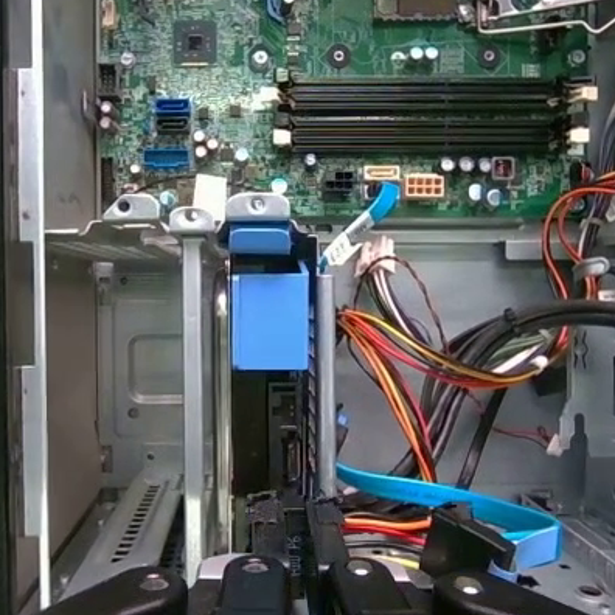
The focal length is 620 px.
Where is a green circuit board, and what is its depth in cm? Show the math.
Location: (188, 36)
Opposite edges: (103, 71), (587, 71)
Size in the image = 587 - 103 = 484 px
True size ~ 24.2 cm
Depth = focal length * true size / size in the image = 620 * 24.2 / 484 = 31.0 cm
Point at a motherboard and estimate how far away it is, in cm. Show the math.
Location: (309, 62)
Opposite edges: (100, 71), (589, 71)
Size in the image = 589 - 100 = 489 px
True size ~ 24.4 cm
Depth = focal length * true size / size in the image = 620 * 24.4 / 489 = 30.9 cm
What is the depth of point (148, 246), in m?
0.226
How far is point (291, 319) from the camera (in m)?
0.168
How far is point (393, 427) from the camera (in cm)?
32.1
